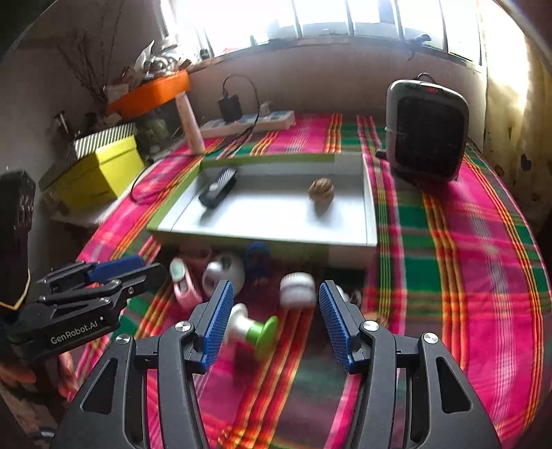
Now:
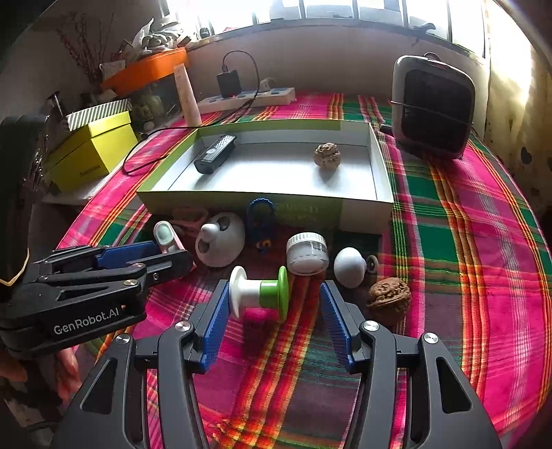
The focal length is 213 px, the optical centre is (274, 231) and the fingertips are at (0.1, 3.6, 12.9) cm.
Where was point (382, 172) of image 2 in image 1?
[372, 211]
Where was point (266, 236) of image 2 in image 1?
[263, 275]
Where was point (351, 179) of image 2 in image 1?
[344, 213]
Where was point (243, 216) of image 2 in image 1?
[243, 256]
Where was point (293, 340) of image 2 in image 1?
[285, 364]
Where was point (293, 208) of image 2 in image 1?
[286, 250]
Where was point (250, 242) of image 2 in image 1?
[249, 279]
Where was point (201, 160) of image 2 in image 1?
[205, 196]
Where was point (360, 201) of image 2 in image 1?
[346, 247]
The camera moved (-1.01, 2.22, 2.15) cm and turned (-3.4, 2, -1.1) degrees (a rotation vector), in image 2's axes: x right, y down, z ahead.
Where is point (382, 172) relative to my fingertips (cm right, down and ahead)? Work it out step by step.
In image 1: (372, 211)
Lens distortion: too large to triangulate
Depth by eye: about 16.2 cm
Right of the camera: about 9.3 cm
Down from the camera: about -5.1 cm
From the fingertips = (right, down, depth) - fingertips = (9.3, -5.1, 16.2) - (0.1, 3.6, 12.9) = (9.2, -8.7, 3.3) cm
Between the fingers? no
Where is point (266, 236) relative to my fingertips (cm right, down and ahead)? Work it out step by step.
In image 1: (263, 275)
Lens distortion: small
Without the rotation = (263, 275) rotated by (3.4, -2, 1.1) degrees = (255, 262)
Shift in y = 262 - 236 = 26 px
Pixels from centre = 262 - 231 = 31 px
Depth = (focal length * move down - pixels from centre * move ahead) / shift = (213 * 2.22 - 31 * 2.15) / 26 = (472.86 - 66.65) / 26 = 406.21 / 26 = 15.6 cm
Right of the camera = (x - centre x) * depth / focal length = (266 - 274) * 15.6 / 213 = -0.6 cm
Down from the camera = (y - centre y) * depth / focal length = (236 - 231) * 15.6 / 213 = 0.4 cm
From the fingertips = (right, down, depth) - fingertips = (-0.6, 0.4, 15.6) - (0.1, 3.6, 12.9) = (-0.7, -3.2, 2.7) cm
Between the fingers? no
